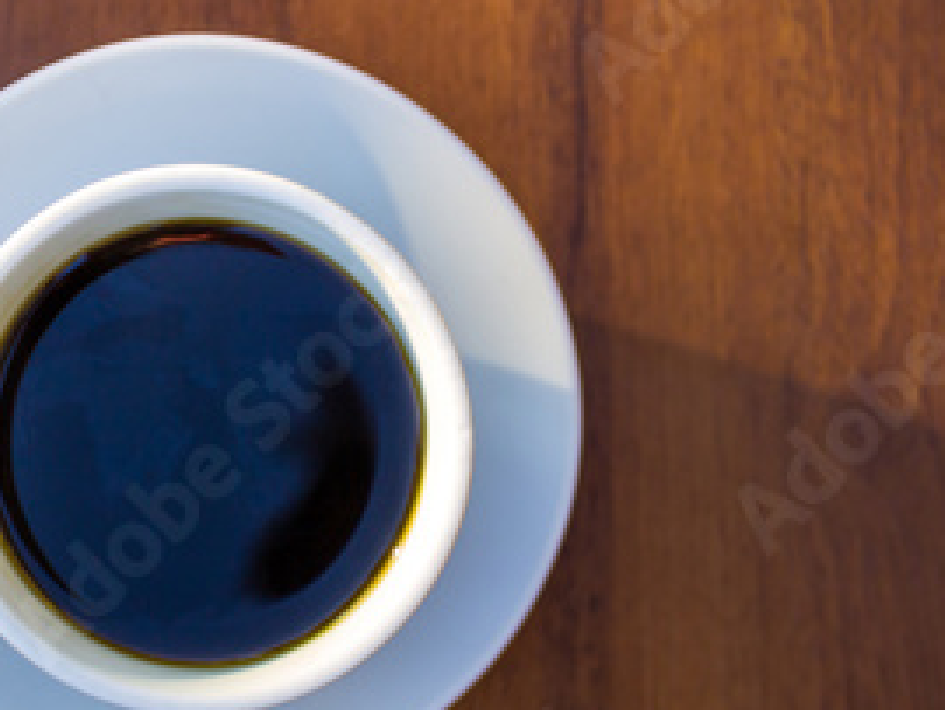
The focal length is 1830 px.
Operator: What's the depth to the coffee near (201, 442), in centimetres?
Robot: I'd say 34.9 centimetres.
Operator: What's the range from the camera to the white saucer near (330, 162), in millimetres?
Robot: Approximately 340 millimetres.
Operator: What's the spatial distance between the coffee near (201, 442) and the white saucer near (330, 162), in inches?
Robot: Best guess: 2.3 inches.
